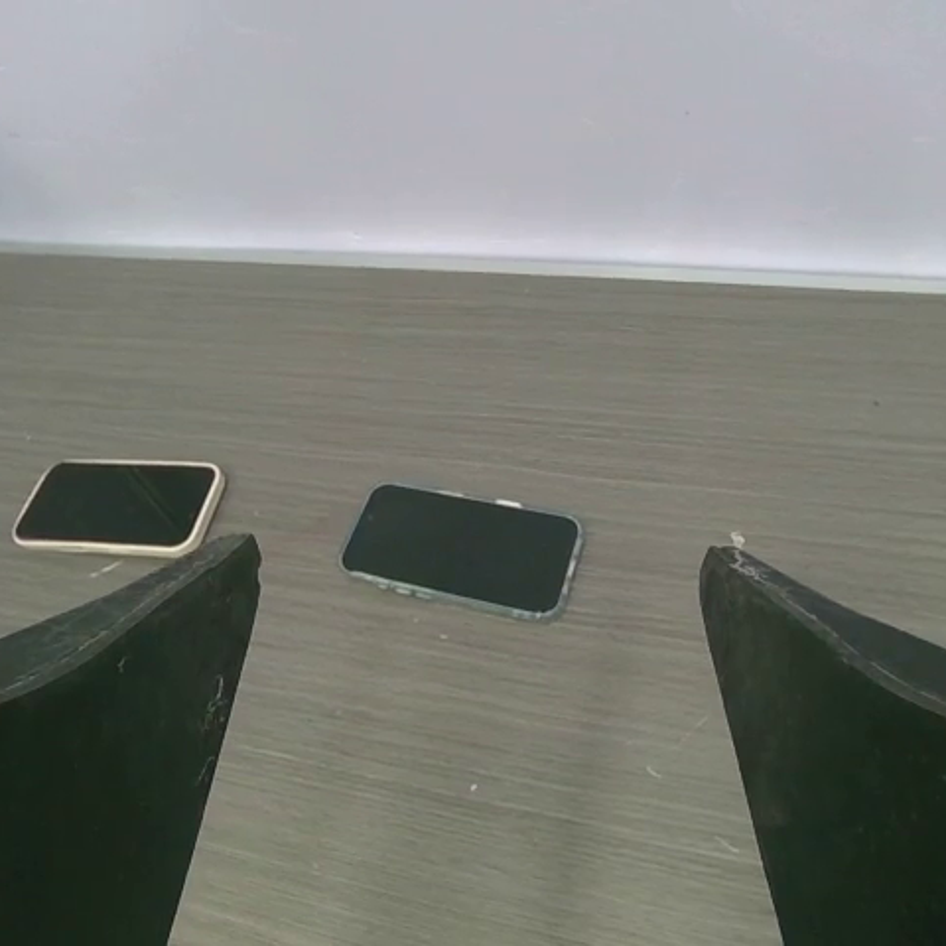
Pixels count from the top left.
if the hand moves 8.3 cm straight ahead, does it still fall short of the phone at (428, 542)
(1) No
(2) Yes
2
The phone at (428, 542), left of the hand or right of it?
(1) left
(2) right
1
